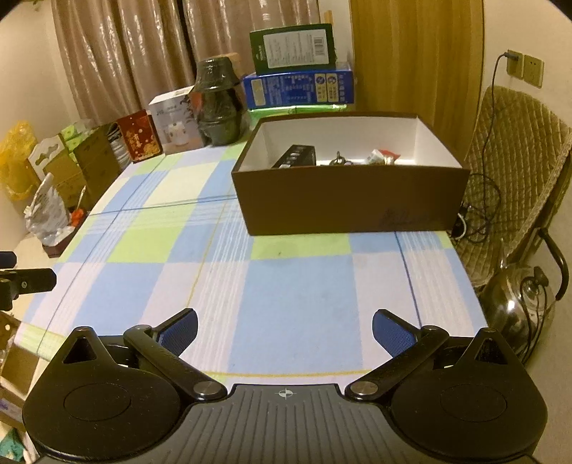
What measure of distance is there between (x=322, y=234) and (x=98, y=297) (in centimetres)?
38.9

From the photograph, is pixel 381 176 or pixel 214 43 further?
pixel 214 43

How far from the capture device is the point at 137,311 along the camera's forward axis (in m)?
0.341

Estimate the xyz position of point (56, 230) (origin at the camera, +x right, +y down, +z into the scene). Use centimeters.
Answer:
(-108.4, -7.9, 92.3)

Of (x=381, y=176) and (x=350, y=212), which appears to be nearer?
(x=381, y=176)

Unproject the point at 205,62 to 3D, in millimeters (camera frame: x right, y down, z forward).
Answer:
(-206, -478, 546)

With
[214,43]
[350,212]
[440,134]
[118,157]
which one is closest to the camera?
[350,212]

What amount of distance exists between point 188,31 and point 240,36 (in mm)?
336

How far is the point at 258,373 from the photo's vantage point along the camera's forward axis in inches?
10.44

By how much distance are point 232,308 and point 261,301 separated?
3.8 cm

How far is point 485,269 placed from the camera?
0.680 meters

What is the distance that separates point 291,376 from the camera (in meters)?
0.259

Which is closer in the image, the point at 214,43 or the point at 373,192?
the point at 373,192

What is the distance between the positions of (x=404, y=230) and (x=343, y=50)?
74.0 cm

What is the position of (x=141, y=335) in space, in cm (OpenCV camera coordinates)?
(-4.9, 3.0, 7.9)

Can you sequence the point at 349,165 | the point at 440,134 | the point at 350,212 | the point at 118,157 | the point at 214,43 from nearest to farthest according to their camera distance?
the point at 349,165
the point at 350,212
the point at 440,134
the point at 214,43
the point at 118,157

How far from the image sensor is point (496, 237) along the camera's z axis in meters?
0.648

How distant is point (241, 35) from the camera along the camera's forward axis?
1191 millimetres

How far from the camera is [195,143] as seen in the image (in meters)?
0.717

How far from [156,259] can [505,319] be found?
73.6 cm

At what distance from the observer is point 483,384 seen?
4.8 cm

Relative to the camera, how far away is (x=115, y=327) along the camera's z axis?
323mm

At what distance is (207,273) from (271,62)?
0.526 meters
